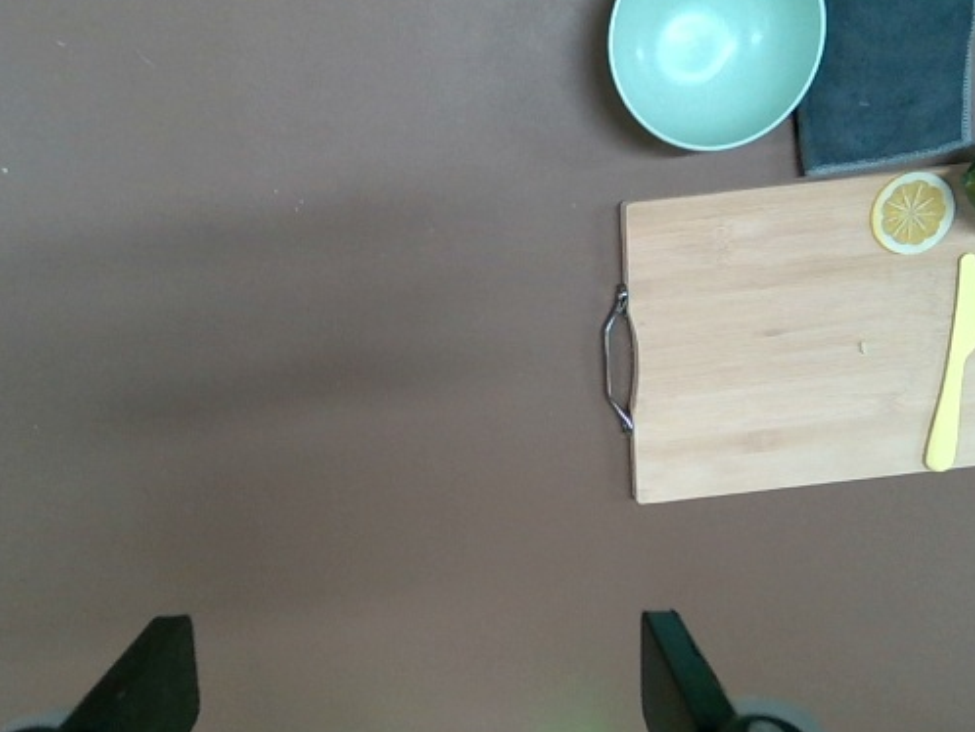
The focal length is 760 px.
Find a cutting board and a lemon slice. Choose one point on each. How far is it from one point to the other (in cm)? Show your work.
Cutting board: at (789, 341), depth ≈ 56.0 cm
Lemon slice: at (911, 214), depth ≈ 53.2 cm
Offset in the image plane ≈ 11.7 cm
Depth offset = 56.0 - 53.2 = 2.8 cm
Total distance = √(offset in the image plane² + depth offset²) = √(11.7² + 2.8²) = 12.0 cm
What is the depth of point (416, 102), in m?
0.510
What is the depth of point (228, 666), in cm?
64.1
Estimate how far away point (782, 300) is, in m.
0.550
